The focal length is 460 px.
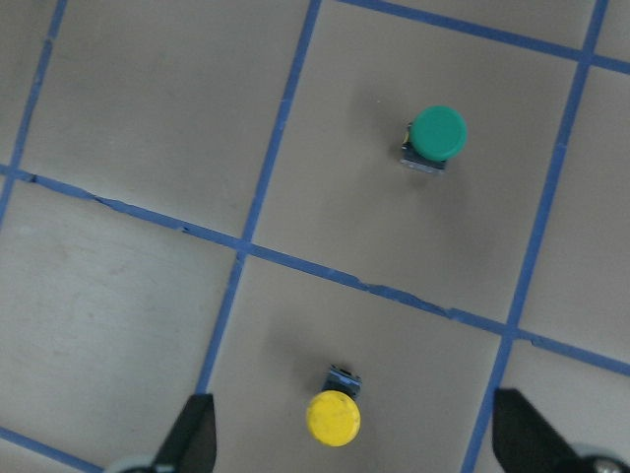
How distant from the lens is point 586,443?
0.373 metres

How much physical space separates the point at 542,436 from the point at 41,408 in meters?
0.458

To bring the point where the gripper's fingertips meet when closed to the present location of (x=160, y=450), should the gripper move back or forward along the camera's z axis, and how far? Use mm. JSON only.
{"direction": "back", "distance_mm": 47}

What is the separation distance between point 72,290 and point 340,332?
25.2cm

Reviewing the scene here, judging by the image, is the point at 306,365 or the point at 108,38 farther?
the point at 108,38

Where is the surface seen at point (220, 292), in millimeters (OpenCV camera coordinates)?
(-87, 50, 411)

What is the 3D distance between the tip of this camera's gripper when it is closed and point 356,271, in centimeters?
24.0

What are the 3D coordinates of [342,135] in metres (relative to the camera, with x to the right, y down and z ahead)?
(0.022, -0.089, 0.402)

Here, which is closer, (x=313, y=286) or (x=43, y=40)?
(x=313, y=286)

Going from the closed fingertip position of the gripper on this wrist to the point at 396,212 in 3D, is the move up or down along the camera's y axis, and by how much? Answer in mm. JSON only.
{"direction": "up", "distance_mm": 79}

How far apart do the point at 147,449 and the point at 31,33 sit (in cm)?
40.8

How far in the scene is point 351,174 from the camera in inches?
15.76

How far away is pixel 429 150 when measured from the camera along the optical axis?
1.050ft

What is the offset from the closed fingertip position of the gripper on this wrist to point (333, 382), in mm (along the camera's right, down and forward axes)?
(1, 61, 211)

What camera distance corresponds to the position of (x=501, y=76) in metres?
0.388

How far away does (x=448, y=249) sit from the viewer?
0.390m

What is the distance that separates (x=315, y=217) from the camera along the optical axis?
0.403 m

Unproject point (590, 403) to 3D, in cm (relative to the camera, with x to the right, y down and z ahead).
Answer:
(22.4, 13.7, 37.4)

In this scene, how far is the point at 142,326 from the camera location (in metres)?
0.418

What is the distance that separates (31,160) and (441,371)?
0.425 meters

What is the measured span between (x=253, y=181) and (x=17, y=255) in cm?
23.9

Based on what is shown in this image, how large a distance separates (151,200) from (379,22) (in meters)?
0.259

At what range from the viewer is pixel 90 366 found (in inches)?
16.66

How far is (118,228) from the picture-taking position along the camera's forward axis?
1.388ft

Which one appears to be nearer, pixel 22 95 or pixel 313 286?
pixel 313 286
